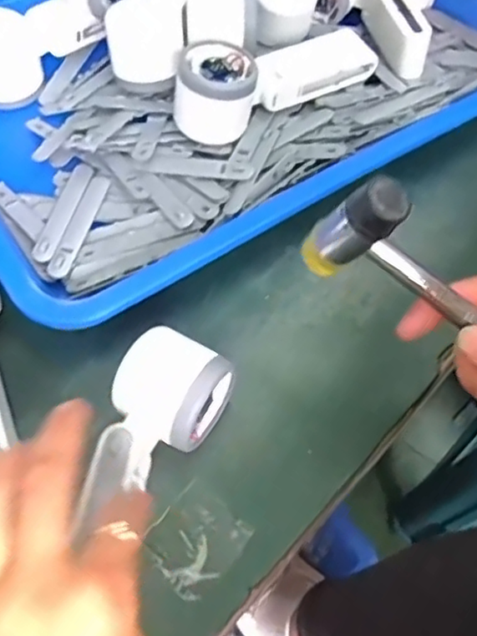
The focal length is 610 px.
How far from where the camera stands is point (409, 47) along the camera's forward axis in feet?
1.63

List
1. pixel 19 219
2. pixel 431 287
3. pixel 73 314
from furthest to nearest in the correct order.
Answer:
1. pixel 19 219
2. pixel 73 314
3. pixel 431 287

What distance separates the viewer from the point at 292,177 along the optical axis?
0.45 m

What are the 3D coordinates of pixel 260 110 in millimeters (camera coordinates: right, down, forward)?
(17, -163, 492)

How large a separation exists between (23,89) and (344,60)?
26.5 centimetres

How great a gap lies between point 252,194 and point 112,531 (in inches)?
10.90

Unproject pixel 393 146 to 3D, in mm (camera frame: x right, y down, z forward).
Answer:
(115, -128, 469)

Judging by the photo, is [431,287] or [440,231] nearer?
[431,287]

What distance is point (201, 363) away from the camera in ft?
1.17

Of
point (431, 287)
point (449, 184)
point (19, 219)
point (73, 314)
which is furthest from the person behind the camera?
point (449, 184)

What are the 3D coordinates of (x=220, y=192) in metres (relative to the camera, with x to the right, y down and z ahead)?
(-0.013, -0.089, 0.443)

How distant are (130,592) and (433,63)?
0.50 meters

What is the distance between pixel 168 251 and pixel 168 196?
4.7cm

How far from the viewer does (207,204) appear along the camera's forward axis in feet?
1.44

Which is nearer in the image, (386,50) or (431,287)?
(431,287)

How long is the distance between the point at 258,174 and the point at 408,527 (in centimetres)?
86.5

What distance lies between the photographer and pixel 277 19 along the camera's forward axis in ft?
1.69

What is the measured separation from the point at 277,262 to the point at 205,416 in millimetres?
140

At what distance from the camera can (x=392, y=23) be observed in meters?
0.51

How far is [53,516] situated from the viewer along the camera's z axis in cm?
22.7

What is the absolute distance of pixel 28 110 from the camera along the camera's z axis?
516 millimetres

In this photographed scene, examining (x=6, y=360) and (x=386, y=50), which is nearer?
(x=6, y=360)

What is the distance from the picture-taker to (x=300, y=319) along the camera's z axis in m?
0.42
